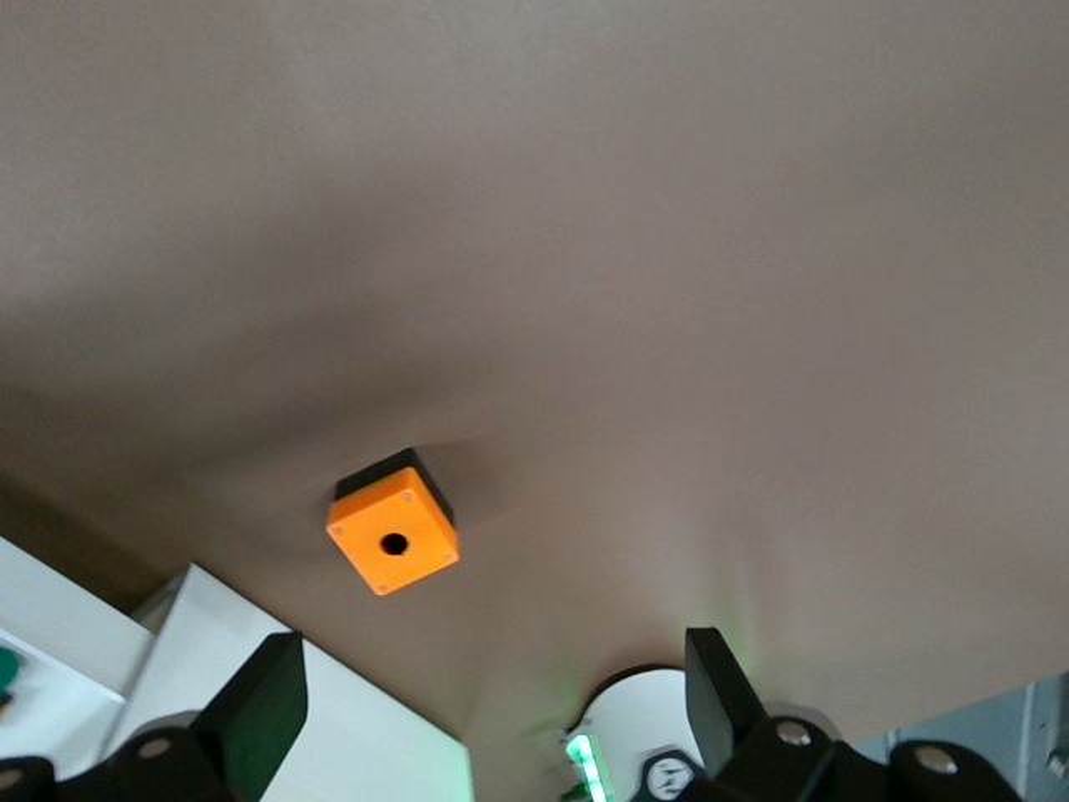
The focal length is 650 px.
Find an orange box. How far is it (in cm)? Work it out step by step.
Pixel: (391, 517)
Edge pixels: (366, 470), (417, 579)
Size in pixels = √((417 - 366)² + (579 - 470)²) = 120 px
Physical size ≈ 9.5 cm
Depth = focal length × physical size / size in pixels = 650 × 9.5 / 120 = 51.5 cm
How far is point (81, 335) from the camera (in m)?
0.448
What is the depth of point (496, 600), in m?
0.609
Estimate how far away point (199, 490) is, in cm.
51.3
